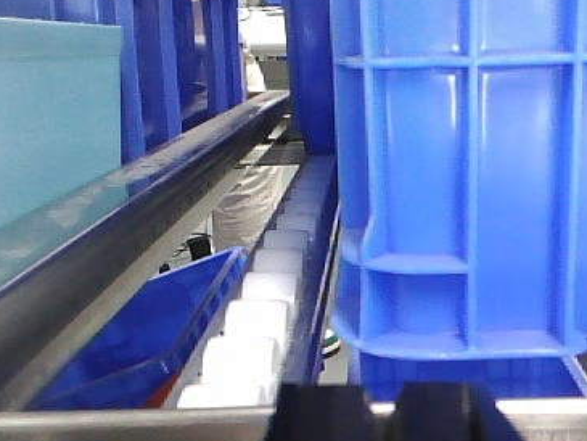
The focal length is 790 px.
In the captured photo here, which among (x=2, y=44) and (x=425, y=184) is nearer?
(x=425, y=184)

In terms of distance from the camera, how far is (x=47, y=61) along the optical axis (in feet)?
1.266

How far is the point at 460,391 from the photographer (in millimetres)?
105

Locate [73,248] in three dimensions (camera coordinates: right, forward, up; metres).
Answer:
(-0.088, 0.335, -0.011)

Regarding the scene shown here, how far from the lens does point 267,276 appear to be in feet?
1.408

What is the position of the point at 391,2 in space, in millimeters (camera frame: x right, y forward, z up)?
(27, 216, 59)

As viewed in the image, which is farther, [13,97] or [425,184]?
[13,97]

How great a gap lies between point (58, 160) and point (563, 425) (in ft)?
0.926

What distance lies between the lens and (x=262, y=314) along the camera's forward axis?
1.131ft

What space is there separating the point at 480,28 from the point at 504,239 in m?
0.062

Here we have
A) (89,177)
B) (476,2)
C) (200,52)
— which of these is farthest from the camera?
(200,52)

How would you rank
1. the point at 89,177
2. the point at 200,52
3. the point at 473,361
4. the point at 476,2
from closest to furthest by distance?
1. the point at 476,2
2. the point at 473,361
3. the point at 89,177
4. the point at 200,52

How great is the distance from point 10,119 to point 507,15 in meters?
0.222

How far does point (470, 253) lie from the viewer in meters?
0.232

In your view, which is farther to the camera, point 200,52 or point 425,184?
point 200,52

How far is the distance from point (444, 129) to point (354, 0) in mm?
44

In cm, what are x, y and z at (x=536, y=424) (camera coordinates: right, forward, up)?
(6.5, 20.8, -5.5)

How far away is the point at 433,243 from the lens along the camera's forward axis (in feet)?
0.781

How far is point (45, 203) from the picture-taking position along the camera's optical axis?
38.3cm

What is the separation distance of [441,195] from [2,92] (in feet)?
0.652

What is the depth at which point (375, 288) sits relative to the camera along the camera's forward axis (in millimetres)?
245

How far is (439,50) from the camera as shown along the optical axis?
217 millimetres

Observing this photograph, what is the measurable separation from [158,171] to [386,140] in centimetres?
24.9
